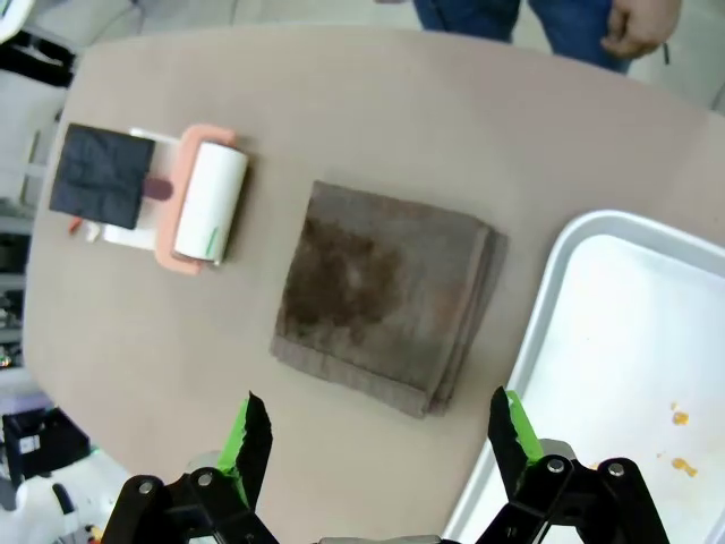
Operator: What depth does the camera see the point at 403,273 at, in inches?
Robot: That's 12.9 inches.
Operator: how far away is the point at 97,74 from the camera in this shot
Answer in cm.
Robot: It's about 50.8 centimeters away.
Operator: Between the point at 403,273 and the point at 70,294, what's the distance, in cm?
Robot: About 50.0 centimeters apart.
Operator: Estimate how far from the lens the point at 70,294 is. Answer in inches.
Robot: Close to 20.0 inches.
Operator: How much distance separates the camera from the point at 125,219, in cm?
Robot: Its depth is about 32.1 centimeters.
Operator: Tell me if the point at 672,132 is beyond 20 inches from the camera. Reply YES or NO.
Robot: NO
